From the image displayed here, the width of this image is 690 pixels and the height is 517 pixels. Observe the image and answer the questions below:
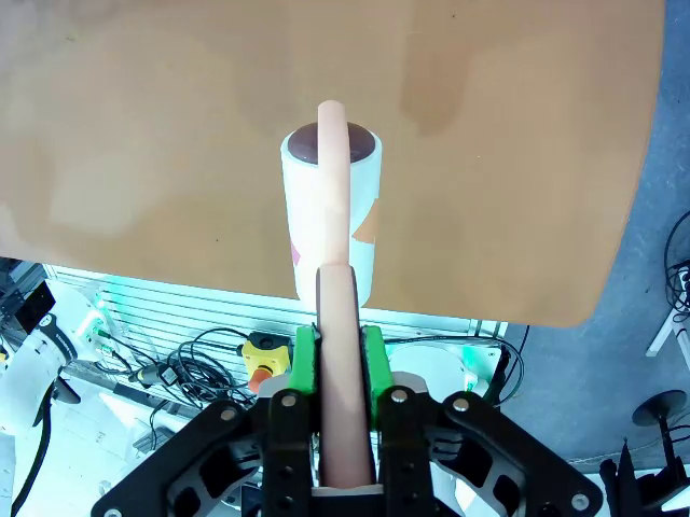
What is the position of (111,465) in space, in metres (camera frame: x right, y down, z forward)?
(-1.991, 1.695, 2.577)

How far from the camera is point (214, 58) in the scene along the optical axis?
12.91 inches

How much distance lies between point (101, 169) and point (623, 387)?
85.95 inches

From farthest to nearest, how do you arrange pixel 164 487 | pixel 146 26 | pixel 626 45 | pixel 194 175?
pixel 194 175 > pixel 146 26 > pixel 626 45 > pixel 164 487

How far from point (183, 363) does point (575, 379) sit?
1.700 m

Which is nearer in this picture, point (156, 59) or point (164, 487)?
point (164, 487)

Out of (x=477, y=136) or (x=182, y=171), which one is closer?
(x=477, y=136)

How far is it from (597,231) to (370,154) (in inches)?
11.80

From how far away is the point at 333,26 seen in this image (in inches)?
11.42

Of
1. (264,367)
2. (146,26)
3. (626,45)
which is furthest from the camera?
(264,367)

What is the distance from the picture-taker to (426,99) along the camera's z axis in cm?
31.3

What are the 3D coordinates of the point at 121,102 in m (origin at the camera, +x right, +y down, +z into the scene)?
(-0.263, -0.193, 0.375)

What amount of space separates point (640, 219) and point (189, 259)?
1396 millimetres

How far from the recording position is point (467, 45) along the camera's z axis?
275 millimetres

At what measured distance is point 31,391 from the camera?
59.0 cm

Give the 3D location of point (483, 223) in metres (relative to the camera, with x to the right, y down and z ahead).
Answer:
(0.137, -0.043, 0.369)

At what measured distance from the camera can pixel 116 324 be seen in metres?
0.777

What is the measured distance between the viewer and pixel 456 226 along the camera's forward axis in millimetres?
378

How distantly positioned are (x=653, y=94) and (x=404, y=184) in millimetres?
265

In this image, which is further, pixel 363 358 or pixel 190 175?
pixel 190 175

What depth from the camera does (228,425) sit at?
9.8 cm

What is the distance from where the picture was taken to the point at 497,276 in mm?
400

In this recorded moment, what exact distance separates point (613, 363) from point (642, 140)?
165.4cm
